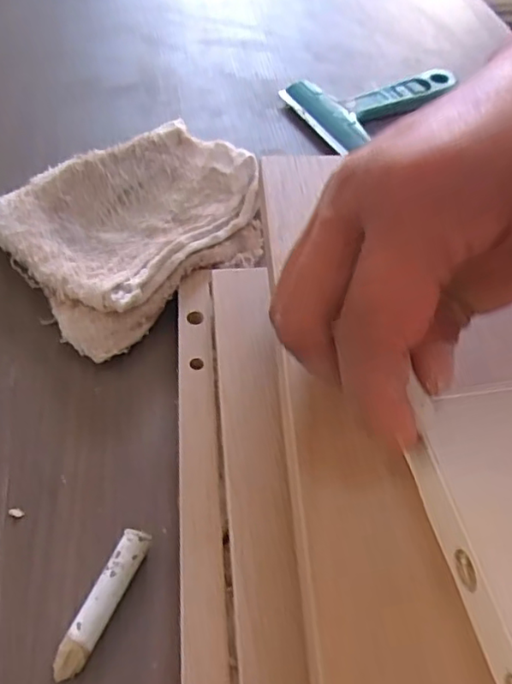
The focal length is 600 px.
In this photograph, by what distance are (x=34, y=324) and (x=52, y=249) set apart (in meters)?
0.048

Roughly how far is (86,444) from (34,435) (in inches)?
1.10

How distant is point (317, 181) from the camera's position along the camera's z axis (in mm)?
298

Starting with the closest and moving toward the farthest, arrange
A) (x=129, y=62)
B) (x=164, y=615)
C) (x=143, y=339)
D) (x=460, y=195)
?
(x=460, y=195) < (x=164, y=615) < (x=143, y=339) < (x=129, y=62)

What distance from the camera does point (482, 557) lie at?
0.560 ft

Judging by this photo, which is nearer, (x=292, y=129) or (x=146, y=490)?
(x=146, y=490)

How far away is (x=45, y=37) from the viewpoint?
1.826 feet

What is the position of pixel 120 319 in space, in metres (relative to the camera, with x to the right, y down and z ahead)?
(-0.076, -0.013, 0.328)

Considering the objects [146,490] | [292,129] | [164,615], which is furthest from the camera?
[292,129]

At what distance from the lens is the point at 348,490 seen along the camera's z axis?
202 mm

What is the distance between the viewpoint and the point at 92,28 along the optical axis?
58.9cm

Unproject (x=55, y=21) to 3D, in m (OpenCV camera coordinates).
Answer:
(-0.204, -0.325, 0.590)

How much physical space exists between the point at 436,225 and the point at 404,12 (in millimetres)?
574

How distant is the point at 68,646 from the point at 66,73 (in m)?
0.460

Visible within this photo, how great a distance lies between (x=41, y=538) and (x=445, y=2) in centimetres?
68.0

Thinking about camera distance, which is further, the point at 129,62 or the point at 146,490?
the point at 129,62

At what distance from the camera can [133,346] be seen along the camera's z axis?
13.17 inches

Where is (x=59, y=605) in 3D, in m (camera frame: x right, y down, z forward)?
(-0.086, 0.114, 0.254)

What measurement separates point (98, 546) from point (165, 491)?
40mm

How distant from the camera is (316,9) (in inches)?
23.90

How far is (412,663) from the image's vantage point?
17.0 centimetres

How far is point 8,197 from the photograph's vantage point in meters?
0.377
